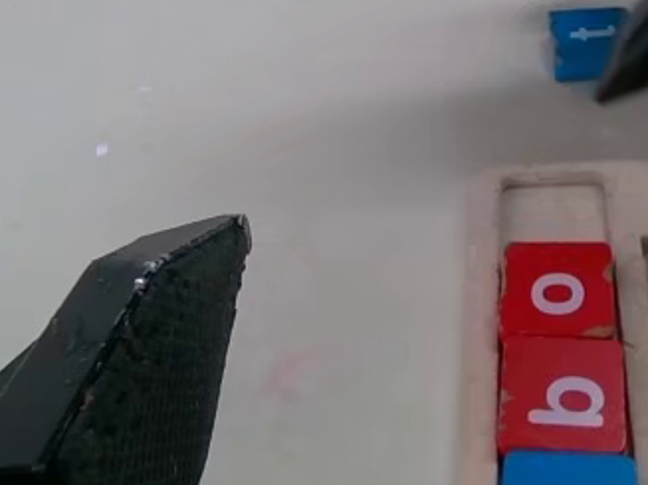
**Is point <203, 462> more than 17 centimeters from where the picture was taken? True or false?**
False.

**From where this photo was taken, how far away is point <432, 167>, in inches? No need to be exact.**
That's 10 inches.

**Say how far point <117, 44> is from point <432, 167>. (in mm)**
Close to 150 millimeters.

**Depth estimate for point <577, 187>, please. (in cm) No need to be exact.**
23 centimeters.

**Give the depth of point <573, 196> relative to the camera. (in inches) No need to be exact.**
The depth is 9 inches.

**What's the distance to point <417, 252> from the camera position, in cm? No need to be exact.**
Looks like 23 centimeters.

